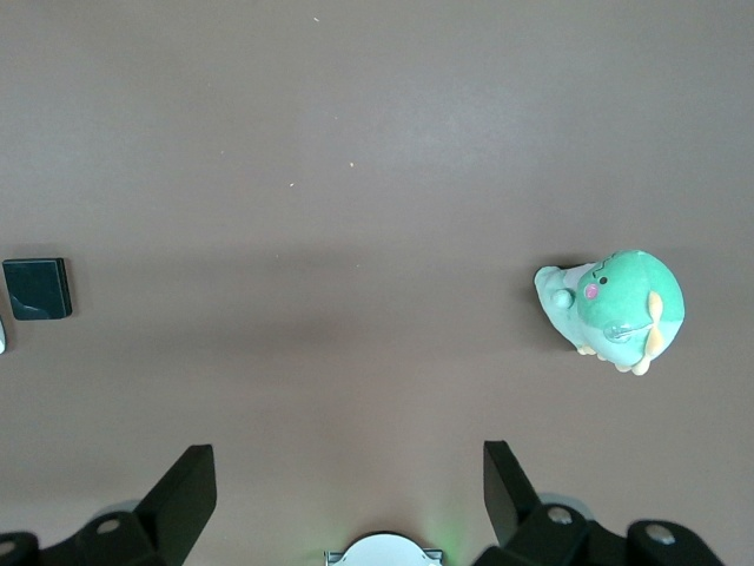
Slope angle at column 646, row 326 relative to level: 18°
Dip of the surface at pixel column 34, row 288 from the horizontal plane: 1°
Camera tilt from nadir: 12°
